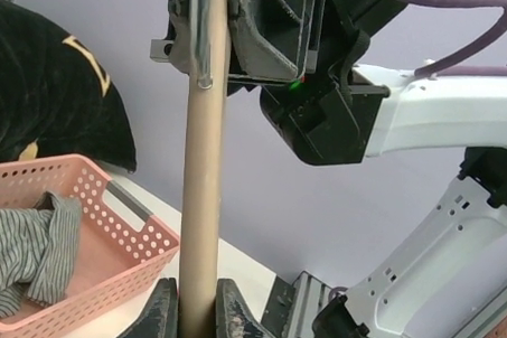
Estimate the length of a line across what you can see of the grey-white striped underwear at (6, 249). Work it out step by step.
Physical span ≈ 11.1 cm
Edges: (0, 209), (17, 309)
Apparent span = sqrt((17 - 0)^2 + (309 - 209)^2) = 101 px
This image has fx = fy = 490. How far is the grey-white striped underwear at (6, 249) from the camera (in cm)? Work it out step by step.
Distance = focal length * physical span / apparent span = 490 * 11.1 / 101 = 53.9 cm
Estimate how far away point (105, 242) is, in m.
0.680
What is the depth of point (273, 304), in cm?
79.0
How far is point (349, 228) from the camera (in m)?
0.855
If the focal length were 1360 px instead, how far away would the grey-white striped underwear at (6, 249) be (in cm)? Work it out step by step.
Distance = focal length * physical span / apparent span = 1360 * 11.1 / 101 = 149.5 cm
